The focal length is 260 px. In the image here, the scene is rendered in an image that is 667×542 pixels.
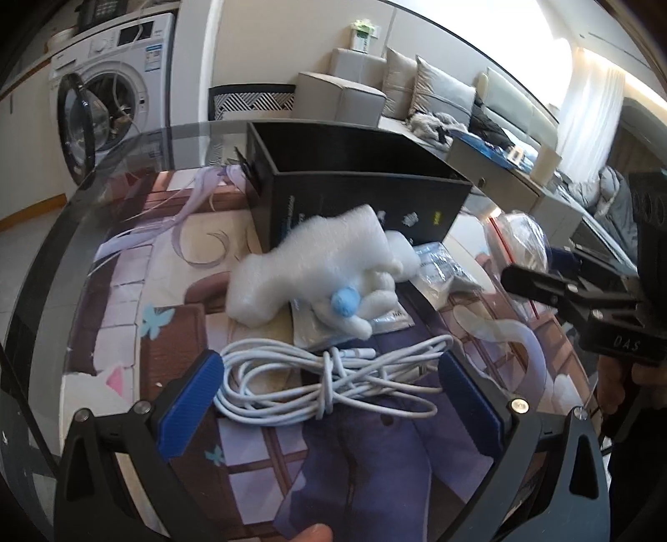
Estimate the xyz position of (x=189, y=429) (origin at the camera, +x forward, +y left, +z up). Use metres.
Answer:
(0.068, 0.050, -0.053)

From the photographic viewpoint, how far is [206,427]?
0.100 metres

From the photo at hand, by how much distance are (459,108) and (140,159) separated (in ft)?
5.175

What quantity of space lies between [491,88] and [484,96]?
0.126 meters

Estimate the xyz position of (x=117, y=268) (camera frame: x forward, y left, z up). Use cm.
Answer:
(14.8, 16.7, 0.7)

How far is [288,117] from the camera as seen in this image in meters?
1.383

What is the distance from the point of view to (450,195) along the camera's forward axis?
19.3cm

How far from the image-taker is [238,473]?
88mm

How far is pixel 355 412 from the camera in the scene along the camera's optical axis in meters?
0.122

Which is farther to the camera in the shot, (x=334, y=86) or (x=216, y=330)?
(x=334, y=86)

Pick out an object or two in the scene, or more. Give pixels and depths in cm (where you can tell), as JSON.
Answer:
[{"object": "bundled white charging cable", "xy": [329, 384]}, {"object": "blue nose", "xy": [345, 302], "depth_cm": 11.6}]

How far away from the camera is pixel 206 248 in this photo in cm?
18.0

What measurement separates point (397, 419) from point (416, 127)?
1268 mm

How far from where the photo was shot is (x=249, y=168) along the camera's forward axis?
19.0cm

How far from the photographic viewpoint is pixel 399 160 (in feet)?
0.886

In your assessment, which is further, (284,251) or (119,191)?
(119,191)

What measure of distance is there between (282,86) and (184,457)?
1684 mm

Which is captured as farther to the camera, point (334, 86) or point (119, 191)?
point (334, 86)
